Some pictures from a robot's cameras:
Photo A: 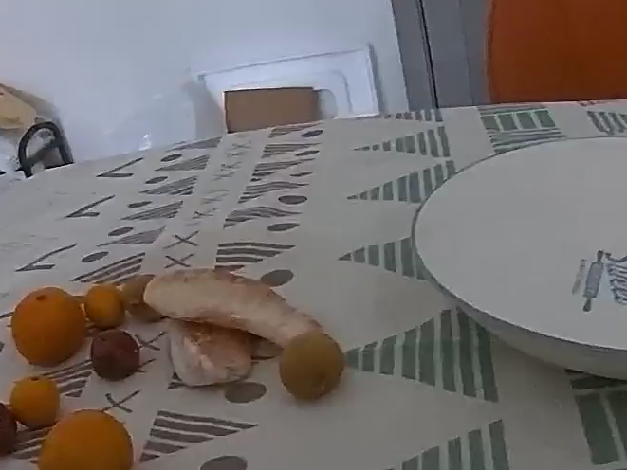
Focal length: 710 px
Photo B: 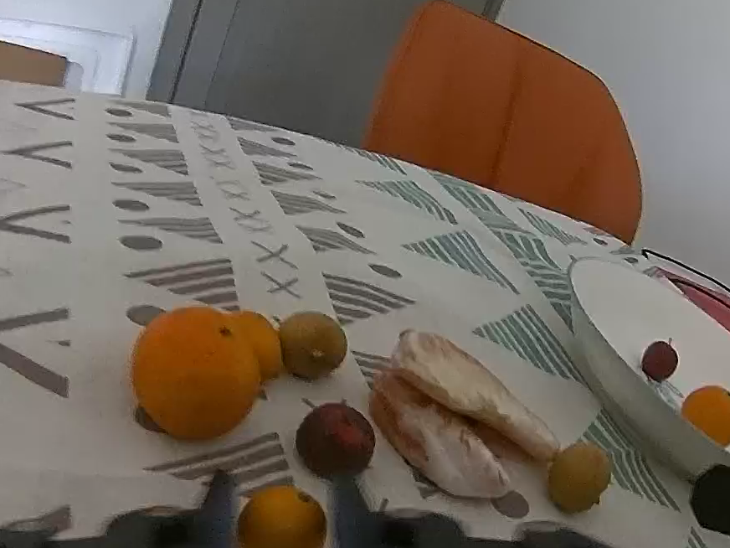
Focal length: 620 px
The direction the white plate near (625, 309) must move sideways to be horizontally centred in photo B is left.
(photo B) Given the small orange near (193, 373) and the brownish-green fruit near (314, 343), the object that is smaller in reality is the brownish-green fruit.
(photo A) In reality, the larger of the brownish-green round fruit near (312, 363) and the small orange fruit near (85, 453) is the small orange fruit.
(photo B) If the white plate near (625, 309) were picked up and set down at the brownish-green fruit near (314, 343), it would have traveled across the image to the left.
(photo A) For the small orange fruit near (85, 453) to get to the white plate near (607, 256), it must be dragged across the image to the right.
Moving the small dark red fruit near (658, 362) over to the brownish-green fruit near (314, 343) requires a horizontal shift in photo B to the left.
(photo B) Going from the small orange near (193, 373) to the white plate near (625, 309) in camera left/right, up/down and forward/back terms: 25 centimeters to the right, 3 centimeters up and 19 centimeters forward.
